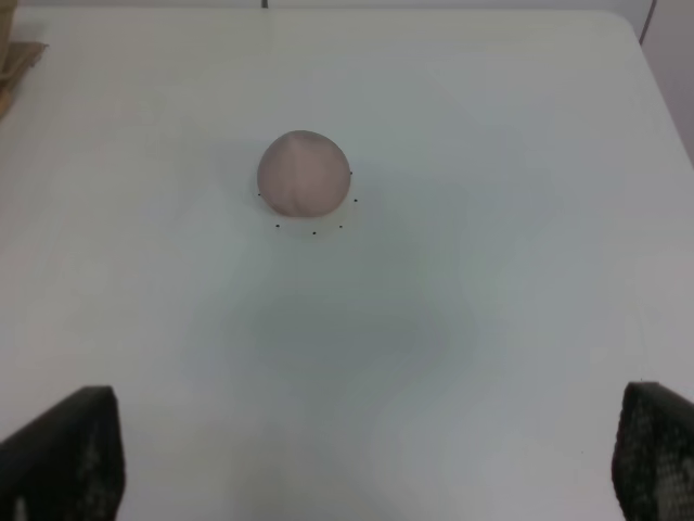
**Report the depth value at point (35, 276). Reply in plain English.**
Looks like 46.3 centimetres.

**Do you think point (428, 60) or point (491, 395) is closer to the camera? Reply in plain English.**
Going with point (491, 395).

**Find the depth of point (568, 316). Reply in plain English.**
The depth is 45.0 centimetres.

**How far is point (385, 67) from me, looking through this camera? Reply in plain English.**
Around 63.6 centimetres.

